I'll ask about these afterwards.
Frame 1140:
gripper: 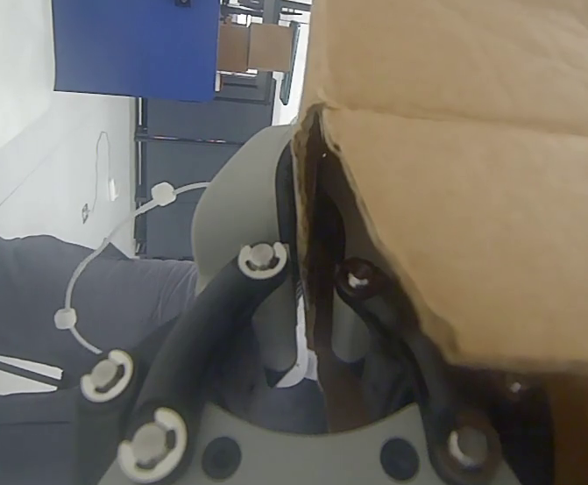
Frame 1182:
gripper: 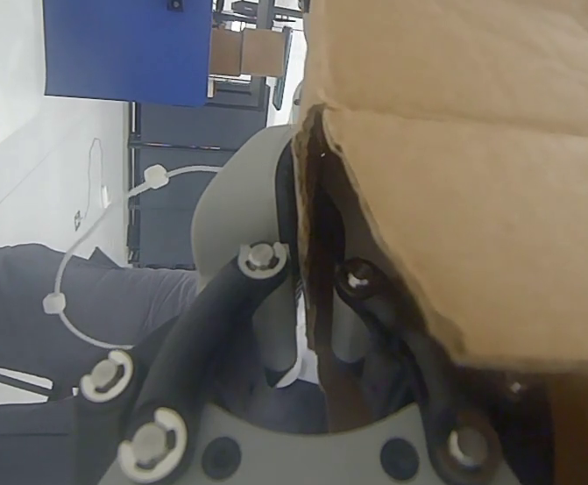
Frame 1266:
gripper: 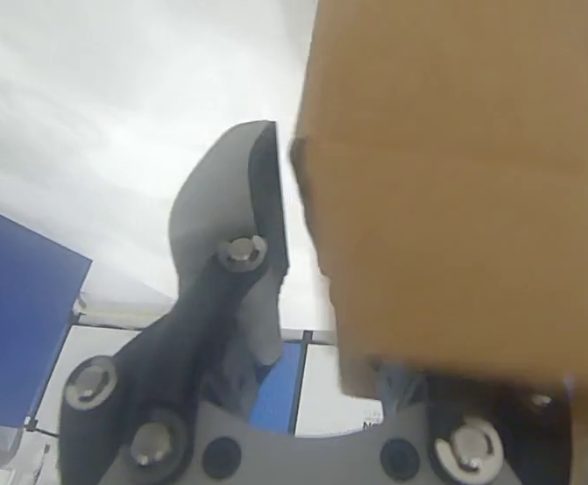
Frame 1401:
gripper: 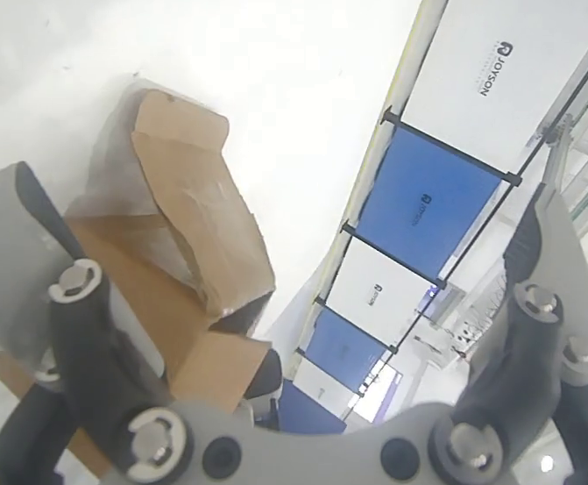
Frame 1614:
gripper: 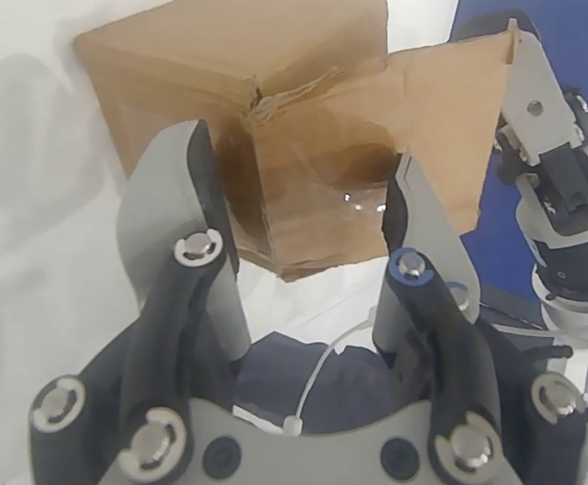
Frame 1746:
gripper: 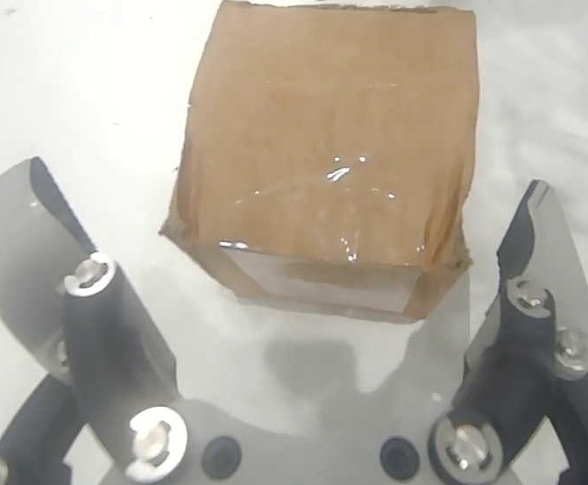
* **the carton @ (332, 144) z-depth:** 0.3 feet
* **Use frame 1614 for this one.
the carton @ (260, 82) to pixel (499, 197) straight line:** 1.6 feet
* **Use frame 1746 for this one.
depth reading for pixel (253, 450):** 0.2 feet
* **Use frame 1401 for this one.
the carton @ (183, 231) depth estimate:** 0.5 feet
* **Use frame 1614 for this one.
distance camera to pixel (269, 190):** 0.4 feet
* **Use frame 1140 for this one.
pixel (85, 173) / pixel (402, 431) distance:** 10.9 feet
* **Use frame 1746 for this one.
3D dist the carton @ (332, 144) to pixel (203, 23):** 0.6 feet
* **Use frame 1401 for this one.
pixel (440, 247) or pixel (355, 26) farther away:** pixel (440, 247)
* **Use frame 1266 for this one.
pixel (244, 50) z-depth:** 0.5 feet
